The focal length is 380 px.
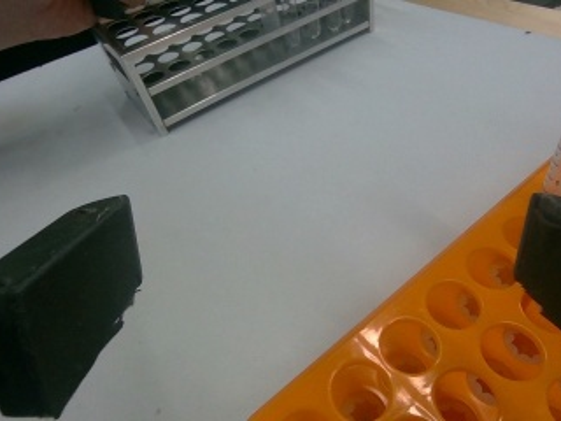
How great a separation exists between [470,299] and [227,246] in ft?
0.470

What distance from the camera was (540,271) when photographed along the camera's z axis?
0.077m

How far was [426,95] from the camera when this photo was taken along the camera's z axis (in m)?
0.301

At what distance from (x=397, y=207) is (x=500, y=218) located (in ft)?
0.261

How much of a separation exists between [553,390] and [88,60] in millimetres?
530

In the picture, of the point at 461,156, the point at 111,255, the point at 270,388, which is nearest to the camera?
the point at 111,255

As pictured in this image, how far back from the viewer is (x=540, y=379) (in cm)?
11.1

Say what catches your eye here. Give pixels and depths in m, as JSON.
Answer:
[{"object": "orange rack", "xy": [456, 335], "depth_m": 0.125}]

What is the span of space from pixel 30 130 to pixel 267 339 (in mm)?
334

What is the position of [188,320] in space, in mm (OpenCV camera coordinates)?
(-49, 59, 206)

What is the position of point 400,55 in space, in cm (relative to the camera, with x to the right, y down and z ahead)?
(11.2, -14.4, 34.8)

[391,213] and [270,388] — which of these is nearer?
[270,388]

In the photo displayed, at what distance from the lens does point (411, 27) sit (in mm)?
380

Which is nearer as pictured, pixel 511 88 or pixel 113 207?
pixel 113 207

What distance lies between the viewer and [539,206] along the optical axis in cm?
7.6

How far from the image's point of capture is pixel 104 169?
0.313 meters

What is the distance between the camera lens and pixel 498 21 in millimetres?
401

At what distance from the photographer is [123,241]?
0.268 ft
